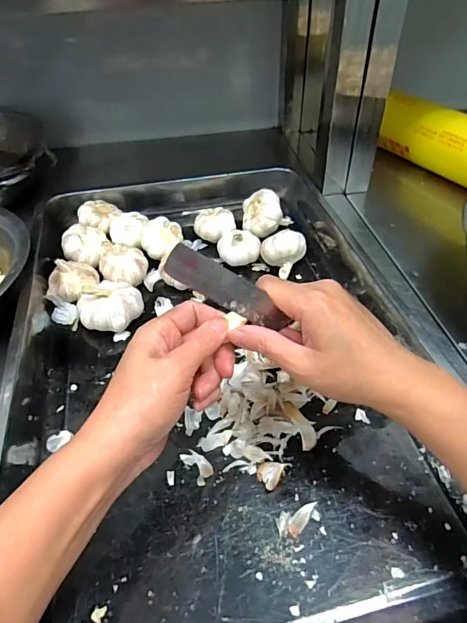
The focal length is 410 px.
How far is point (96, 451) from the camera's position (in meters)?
0.244

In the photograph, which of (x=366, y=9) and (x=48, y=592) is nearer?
(x=48, y=592)

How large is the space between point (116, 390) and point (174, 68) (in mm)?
1159

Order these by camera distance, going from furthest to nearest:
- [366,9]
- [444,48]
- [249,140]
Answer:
1. [444,48]
2. [249,140]
3. [366,9]

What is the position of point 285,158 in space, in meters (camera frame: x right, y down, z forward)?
(0.117, -0.348, 0.935)

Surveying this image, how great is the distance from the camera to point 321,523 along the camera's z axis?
1.074 feet

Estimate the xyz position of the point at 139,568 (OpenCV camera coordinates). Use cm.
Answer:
(-6.9, 19.0, 30.9)

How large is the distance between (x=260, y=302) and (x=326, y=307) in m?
0.048

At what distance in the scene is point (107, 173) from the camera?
799mm

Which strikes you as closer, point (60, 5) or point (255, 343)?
point (255, 343)

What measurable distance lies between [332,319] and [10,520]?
0.718ft

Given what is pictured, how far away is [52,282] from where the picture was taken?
0.484m

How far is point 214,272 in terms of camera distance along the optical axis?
0.272m

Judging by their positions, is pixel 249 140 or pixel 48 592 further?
pixel 249 140

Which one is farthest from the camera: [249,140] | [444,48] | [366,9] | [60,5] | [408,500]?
[444,48]

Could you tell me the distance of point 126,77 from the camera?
1100 millimetres

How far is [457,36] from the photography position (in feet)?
4.470

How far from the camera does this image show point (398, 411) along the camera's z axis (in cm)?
27.1

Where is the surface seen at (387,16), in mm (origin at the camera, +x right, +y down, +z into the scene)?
(194, -373, 516)

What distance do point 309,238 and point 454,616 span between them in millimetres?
423

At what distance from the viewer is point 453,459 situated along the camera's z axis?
0.256 metres

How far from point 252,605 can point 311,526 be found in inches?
2.72

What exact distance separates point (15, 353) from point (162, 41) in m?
1.109
